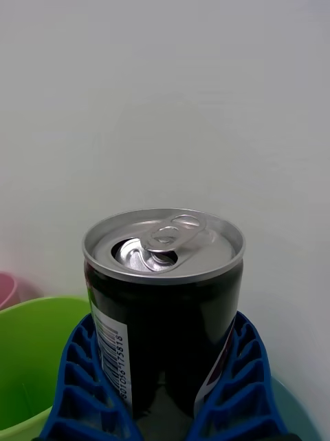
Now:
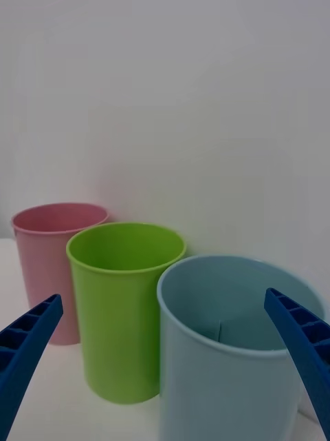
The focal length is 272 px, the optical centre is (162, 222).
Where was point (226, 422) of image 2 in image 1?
out of view
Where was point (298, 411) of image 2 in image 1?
out of view
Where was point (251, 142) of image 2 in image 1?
[178, 179]
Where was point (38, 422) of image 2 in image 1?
out of view
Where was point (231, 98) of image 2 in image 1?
[138, 119]
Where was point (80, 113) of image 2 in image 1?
out of view
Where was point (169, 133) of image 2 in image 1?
[70, 174]
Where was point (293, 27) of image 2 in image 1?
[203, 6]
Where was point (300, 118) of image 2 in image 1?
[238, 139]
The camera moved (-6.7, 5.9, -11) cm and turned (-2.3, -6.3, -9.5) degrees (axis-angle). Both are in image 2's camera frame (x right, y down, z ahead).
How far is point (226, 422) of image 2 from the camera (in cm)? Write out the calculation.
In image 1: out of view, so can't triangulate
Depth by eye ≈ 23.3 cm
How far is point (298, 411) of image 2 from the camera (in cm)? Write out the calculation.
In image 1: out of view, so can't triangulate
Depth by eye ≈ 38.1 cm
